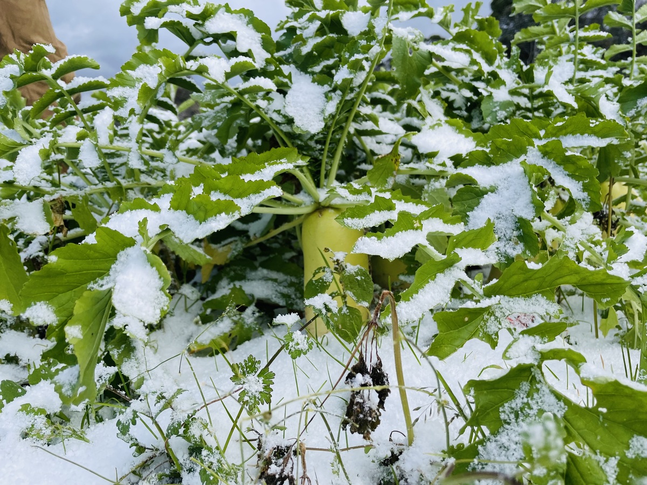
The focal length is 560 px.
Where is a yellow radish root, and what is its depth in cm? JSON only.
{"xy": [333, 240], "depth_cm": 79.6}
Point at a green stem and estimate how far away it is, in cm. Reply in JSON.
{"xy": [399, 369], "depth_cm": 50.0}
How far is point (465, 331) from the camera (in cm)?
48.6
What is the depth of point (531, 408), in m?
0.435
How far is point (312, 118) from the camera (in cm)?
71.0
